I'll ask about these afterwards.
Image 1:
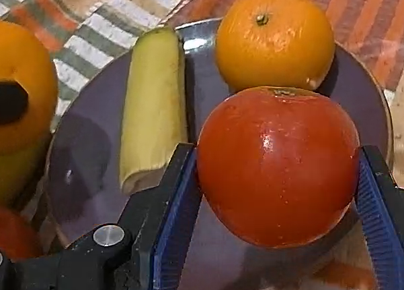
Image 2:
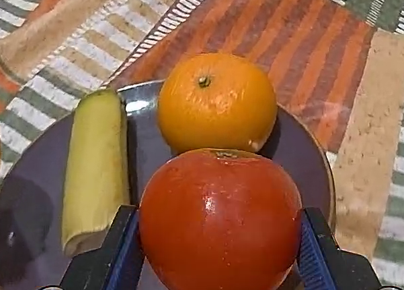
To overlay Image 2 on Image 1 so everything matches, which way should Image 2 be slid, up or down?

up

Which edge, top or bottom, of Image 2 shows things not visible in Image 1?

top

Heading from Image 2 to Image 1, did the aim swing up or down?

down

